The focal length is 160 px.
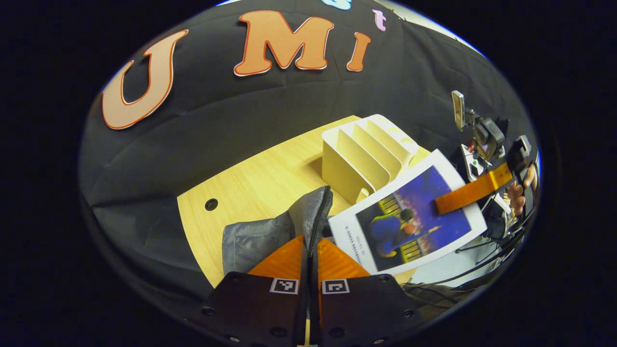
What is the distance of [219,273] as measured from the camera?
1.014 feet

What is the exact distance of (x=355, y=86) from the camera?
68.8cm

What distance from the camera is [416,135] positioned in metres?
0.928

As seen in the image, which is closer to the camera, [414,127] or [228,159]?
[228,159]

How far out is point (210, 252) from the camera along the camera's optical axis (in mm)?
355

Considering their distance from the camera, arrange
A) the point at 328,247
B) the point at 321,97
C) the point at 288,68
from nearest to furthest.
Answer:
the point at 328,247 → the point at 288,68 → the point at 321,97

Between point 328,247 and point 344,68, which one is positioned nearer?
point 328,247

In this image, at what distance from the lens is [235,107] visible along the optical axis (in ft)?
1.373

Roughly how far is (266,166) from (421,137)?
114.7 centimetres

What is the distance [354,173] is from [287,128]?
42.3cm

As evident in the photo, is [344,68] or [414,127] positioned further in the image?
[414,127]

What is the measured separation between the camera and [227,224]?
40.3cm

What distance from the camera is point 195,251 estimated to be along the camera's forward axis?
34.8 cm

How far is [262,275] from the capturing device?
0.240 ft

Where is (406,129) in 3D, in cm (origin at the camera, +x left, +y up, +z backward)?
(-71.0, 40.0, -89.2)

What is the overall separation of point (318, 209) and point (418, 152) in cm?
77.8

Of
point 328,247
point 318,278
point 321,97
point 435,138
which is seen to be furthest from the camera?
point 435,138

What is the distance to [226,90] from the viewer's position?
1.125ft

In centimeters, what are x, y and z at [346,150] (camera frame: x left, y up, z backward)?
(-13.3, 11.0, -50.6)

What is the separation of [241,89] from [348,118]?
0.710 m

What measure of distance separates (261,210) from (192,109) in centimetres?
42.7

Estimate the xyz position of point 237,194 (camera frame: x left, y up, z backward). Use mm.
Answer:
(255, -67, -523)

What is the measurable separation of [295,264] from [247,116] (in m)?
0.545
